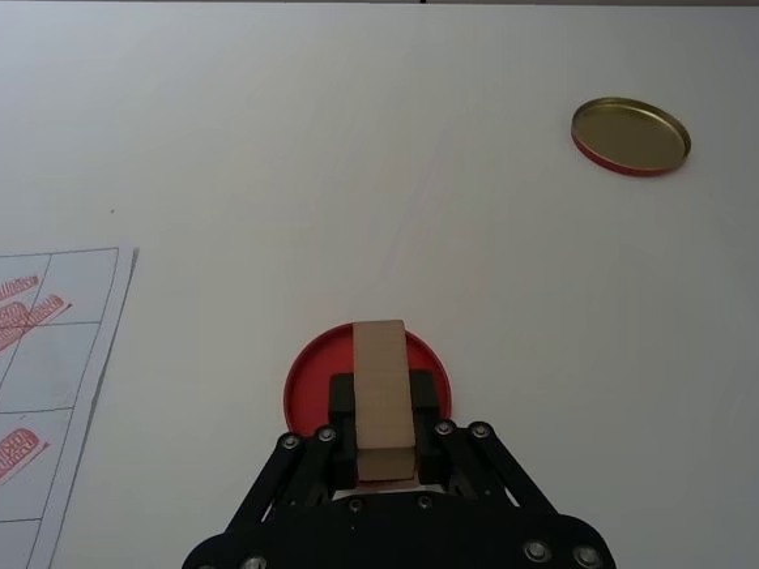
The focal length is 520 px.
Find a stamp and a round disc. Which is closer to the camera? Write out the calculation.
Stamp: pixel (20, 444), depth ≈ 20.0 cm
Round disc: pixel (629, 137), depth ≈ 30.7 cm
Compare the depths: 20.0 < 30.7
Closer to the camera: stamp
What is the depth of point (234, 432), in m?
0.202
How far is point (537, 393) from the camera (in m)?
0.213
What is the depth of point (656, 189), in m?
0.286
